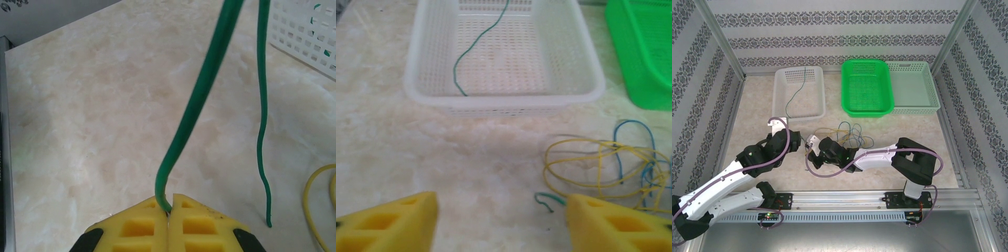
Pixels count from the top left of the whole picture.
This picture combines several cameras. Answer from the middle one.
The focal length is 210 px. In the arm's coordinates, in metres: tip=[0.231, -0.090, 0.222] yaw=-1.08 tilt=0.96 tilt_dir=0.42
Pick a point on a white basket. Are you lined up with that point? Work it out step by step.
White basket: at (504, 98)
Spot straight below the gripper: (486, 228)
Gap right in the image ≈ 0.013 m
Gap up in the image ≈ 0.137 m
Image right, in the arm's axes = (cos(yaw), sin(yaw)) = (cos(-1.08), sin(-1.08)) = (0.471, -0.882)
Image up, in the arm's axes = (-sin(yaw), cos(yaw)) = (0.882, 0.471)
Move = gap right × image right + gap up × image up = 0.013 × (0.471, -0.882) + 0.137 × (0.882, 0.471) = (0.127, 0.053) m
Target = tip + move = (0.231, -0.090) + (0.127, 0.053) = (0.358, -0.037) m
Length of the move = √(0.127² + 0.053²) = 0.138 m
Lined up (within 0.02 m)? 0.138 ≥ 0.02, so no
